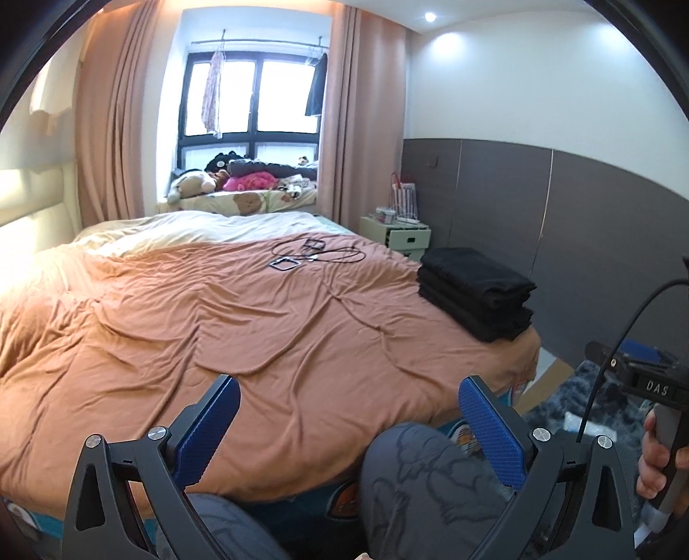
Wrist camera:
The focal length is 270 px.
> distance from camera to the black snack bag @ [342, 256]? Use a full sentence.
I'd need a view that shows the black snack bag, and this one doesn't.
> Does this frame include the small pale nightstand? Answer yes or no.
Yes.
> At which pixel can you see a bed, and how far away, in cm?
[240, 328], 55.7 cm
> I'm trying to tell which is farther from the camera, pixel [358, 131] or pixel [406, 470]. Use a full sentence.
Comparing pixel [406, 470] and pixel [358, 131], the more distant object is pixel [358, 131].
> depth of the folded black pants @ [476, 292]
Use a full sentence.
Seen from the camera, the folded black pants @ [476, 292] lies at a depth of 56.3 cm.
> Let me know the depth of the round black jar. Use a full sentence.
I can't tell, because I don't see any round black jar.
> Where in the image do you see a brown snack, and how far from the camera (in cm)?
I don't see any brown snack in this image.
